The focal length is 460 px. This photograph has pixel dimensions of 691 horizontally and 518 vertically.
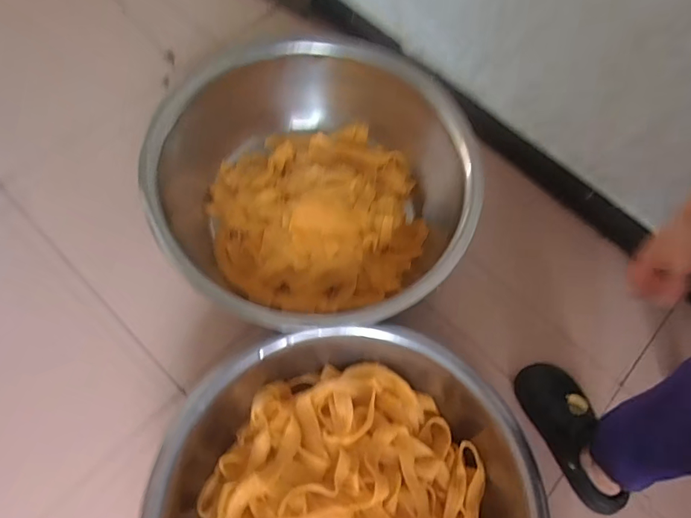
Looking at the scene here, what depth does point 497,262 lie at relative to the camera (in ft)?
3.098

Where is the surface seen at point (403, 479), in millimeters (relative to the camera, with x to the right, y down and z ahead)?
(88, 337, 697)

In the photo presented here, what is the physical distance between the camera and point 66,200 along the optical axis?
94.5 centimetres

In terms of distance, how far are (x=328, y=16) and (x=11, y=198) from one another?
876mm

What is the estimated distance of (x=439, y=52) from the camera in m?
1.032

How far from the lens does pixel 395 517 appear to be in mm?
656

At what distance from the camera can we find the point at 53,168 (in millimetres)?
957

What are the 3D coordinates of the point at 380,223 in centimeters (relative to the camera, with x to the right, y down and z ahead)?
(6.8, -6.9, 88.4)

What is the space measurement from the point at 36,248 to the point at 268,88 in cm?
58.7

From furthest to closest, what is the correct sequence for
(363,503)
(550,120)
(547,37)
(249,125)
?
(249,125), (550,120), (547,37), (363,503)

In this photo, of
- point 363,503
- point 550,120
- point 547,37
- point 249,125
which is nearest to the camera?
point 363,503

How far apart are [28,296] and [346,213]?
0.664 metres

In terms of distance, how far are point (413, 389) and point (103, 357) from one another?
588mm

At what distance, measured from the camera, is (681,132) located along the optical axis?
0.735m

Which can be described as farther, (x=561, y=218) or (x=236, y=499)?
(x=561, y=218)

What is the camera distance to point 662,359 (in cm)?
100.6

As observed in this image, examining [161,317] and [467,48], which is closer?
[161,317]

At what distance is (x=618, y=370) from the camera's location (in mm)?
890

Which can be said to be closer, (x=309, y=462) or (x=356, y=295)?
(x=309, y=462)

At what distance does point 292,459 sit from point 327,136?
65.1 cm

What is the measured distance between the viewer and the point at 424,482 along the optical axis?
0.709 meters

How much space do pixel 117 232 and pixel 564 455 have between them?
3.073 feet

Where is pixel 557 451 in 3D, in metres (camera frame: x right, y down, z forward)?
(0.377, 0.342, 0.813)
